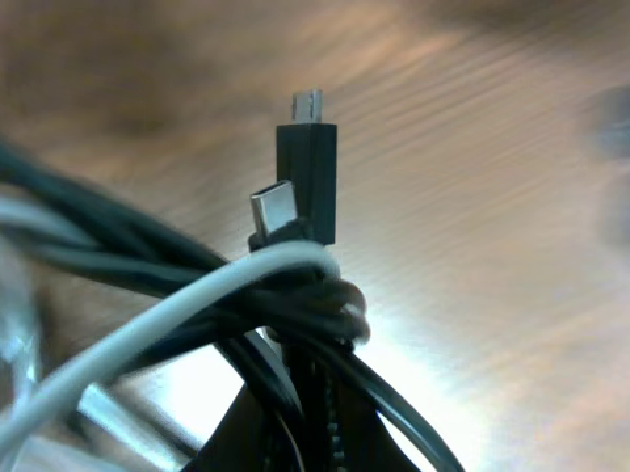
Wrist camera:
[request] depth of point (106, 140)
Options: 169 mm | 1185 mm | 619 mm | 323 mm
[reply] 169 mm
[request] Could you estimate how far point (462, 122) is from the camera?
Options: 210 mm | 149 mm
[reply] 210 mm
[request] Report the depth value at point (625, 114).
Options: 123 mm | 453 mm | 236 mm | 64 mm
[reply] 236 mm
